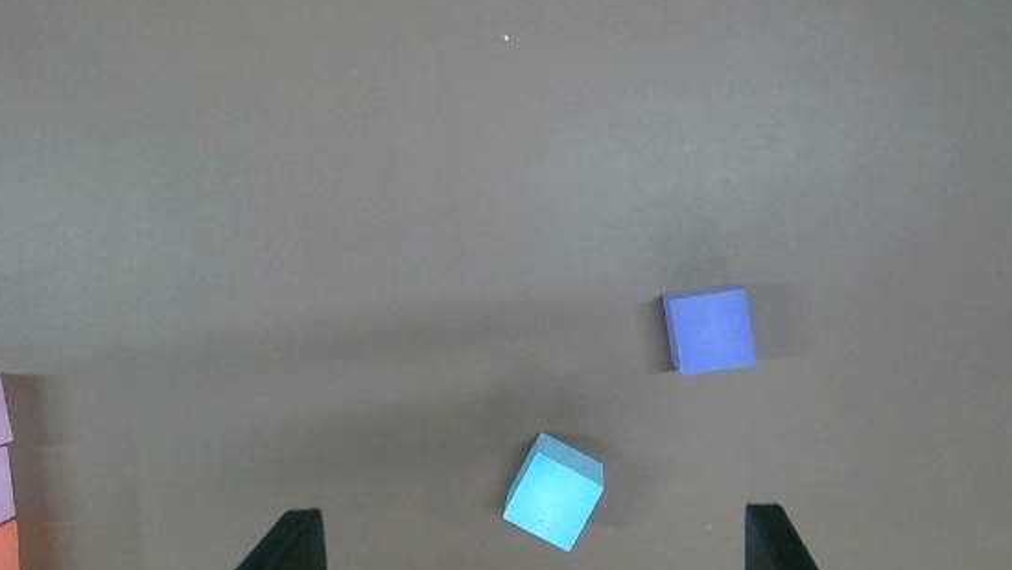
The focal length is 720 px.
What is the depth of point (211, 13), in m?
0.600
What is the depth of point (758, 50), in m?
0.601
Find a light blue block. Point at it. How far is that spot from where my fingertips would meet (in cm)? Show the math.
Where the fingertips would meet: at (536, 519), depth ~ 16.4 cm
Light blue block: at (555, 491), depth ~ 55.7 cm
Ahead = object depth - fingertip depth = 55.7 - 16.4 = 39.3 cm
Right of the fingertips ~ -1.1 cm
Down from the fingertips ~ 12.2 cm
Total distance = sqrt(ahead**2 + right**2 + down**2) = sqrt(39.3**2 + (-1.1)**2 + 12.2**2) = 41.2 cm
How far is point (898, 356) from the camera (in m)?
0.611
